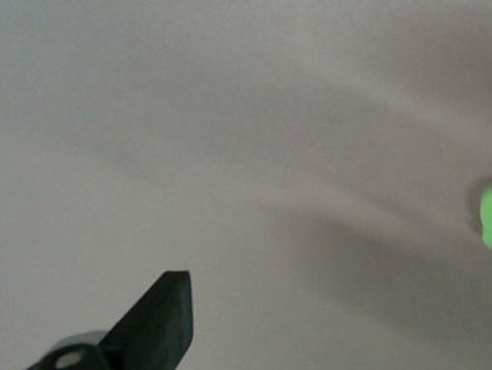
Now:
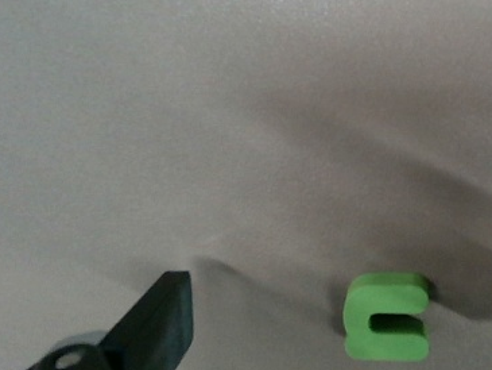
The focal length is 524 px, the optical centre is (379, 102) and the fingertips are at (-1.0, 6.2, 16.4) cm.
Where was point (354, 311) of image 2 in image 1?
[488, 210]
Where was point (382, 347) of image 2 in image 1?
out of view
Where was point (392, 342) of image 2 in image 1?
out of view
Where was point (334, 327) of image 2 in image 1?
[473, 226]
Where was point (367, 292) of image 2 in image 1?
out of view
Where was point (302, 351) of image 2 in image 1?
[448, 246]
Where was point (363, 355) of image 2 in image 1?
out of view
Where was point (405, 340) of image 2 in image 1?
out of view
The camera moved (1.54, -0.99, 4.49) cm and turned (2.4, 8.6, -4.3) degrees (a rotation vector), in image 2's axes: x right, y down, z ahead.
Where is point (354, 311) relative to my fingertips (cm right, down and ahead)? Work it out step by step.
Match in image 1: (488, 210)
Lens distortion: small
With the camera's turn undone = (488, 210) rotated by (-2.4, -8.6, 4.3) degrees = (399, 236)
Disparity in y = 236 − 311 = -75 px
Pixels from centre = 236 − 102 = 134 px
Depth = (focal length × move down − pixels from centre × move ahead) ÷ disparity = (524 × (-0.99) − 134 × 4.49) ÷ (-75) = (-518.76 − 601.66) ÷ (-75) = -1120.42 ÷ (-75) = 14.9 cm
Right of the camera = (x − centre x) × depth ÷ focal length = (354 − 379) × 14.9 ÷ 524 = -0.7 cm
Down from the camera = (y − centre y) × depth ÷ focal length = (311 − 102) × 14.9 ÷ 524 = 5.9 cm
Offset = (right, down, depth) − fingertips = (-0.7, 5.9, 14.9) − (-1.0, 6.2, 16.4) = (0.3, -0.3, -1.5) cm
If I closed now, would that point be between the fingertips? yes
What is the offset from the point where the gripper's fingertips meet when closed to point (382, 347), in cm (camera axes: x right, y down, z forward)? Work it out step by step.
Match in image 1: out of view, so can't triangulate
Estimated depth ≈ 14.9 cm
Right of the camera = (x − centre x) × depth ÷ focal length = (382 − 379) × 14.9 ÷ 524 = 0.1 cm
Down from the camera = (y − centre y) × depth ÷ focal length = (347 − 102) × 14.9 ÷ 524 = 7.0 cm
Offset = (right, down, depth) − fingertips = (0.1, 7.0, 14.9) − (-1.0, 6.2, 16.4) = (1.1, 0.8, -1.5) cm
If I closed now, would that point be between the fingertips? yes
